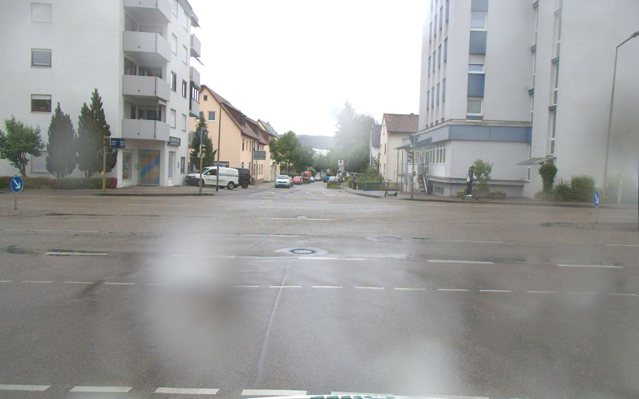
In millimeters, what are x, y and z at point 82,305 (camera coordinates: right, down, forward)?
(-3359, 1443, 7442)

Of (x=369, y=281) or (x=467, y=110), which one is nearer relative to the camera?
(x=369, y=281)

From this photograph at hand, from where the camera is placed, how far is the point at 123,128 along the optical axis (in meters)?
35.6

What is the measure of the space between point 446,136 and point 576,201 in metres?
10.9

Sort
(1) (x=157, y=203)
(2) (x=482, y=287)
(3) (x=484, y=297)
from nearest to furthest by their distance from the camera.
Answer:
(3) (x=484, y=297) → (2) (x=482, y=287) → (1) (x=157, y=203)

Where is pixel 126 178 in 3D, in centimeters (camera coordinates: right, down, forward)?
(-1445, -125, 3926)

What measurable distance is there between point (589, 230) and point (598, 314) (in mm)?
12461

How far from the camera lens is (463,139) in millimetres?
37235

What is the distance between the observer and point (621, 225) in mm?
19157

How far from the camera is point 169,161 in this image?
40508mm

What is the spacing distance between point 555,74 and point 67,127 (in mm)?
29611

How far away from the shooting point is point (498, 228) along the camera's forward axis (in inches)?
730

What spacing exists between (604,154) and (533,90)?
6.61m

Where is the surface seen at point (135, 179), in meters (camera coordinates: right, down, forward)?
(-13.74, -1.17, 39.08)

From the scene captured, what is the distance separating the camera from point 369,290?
8714 mm

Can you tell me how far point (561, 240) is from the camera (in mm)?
15987

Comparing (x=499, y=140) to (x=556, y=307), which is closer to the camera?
(x=556, y=307)

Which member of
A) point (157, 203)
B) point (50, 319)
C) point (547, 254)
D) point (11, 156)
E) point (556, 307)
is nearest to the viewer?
point (50, 319)

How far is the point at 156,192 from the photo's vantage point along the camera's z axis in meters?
33.5

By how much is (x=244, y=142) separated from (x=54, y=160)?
37.7 metres

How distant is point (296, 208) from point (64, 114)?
17308 millimetres

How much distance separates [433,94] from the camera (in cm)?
4405

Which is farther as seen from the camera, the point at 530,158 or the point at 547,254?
the point at 530,158
